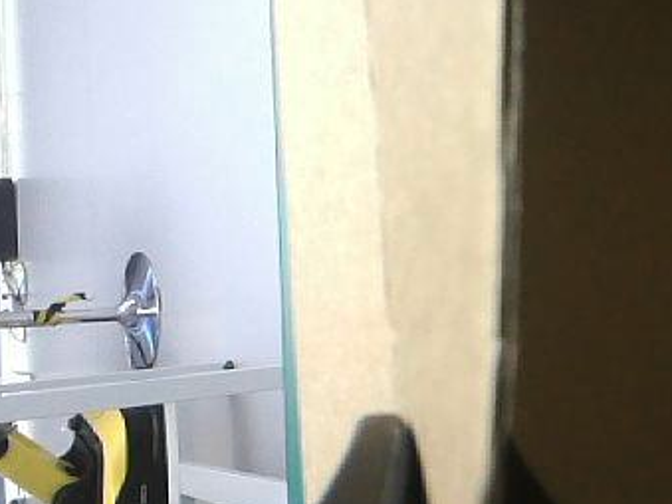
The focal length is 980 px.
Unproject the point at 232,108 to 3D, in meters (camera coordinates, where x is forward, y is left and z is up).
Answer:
(2.641, 0.273, 0.385)

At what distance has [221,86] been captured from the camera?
269.9 cm

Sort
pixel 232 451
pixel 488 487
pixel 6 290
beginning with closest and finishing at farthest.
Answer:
pixel 488 487 → pixel 232 451 → pixel 6 290

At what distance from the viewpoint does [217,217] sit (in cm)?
273.2

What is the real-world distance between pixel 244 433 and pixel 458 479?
8.211 ft

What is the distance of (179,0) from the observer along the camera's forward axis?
2927 millimetres

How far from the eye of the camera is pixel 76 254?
377.0cm

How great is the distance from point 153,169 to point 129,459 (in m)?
0.935

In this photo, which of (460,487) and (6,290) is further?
(6,290)

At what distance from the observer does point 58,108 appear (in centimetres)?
390.8

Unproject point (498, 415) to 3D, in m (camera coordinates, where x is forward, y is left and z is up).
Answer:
(0.078, -0.013, -0.013)

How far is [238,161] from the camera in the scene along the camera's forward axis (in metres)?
2.610

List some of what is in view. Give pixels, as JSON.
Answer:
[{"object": "box", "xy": [393, 100]}]

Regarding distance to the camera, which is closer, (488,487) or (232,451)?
(488,487)

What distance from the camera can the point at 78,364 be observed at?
364.1 cm

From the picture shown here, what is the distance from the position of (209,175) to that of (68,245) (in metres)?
1.258

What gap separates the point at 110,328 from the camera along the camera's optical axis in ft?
11.067

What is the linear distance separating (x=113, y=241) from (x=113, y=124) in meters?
0.397
